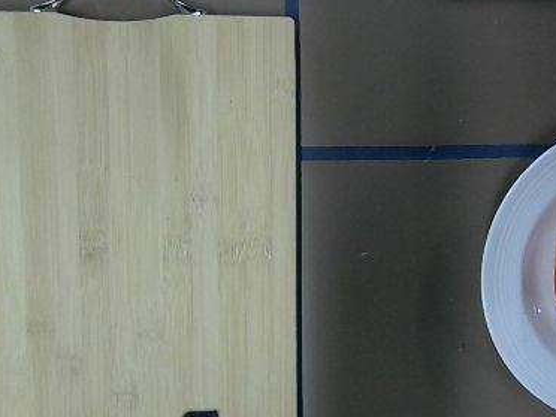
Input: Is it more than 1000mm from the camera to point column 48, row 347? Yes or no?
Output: no
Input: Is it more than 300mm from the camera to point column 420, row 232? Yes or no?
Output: yes
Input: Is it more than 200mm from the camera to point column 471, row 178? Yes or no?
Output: yes
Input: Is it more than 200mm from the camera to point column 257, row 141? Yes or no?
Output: yes
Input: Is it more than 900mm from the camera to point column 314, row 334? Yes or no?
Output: no
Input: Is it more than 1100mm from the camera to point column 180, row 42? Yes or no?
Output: no
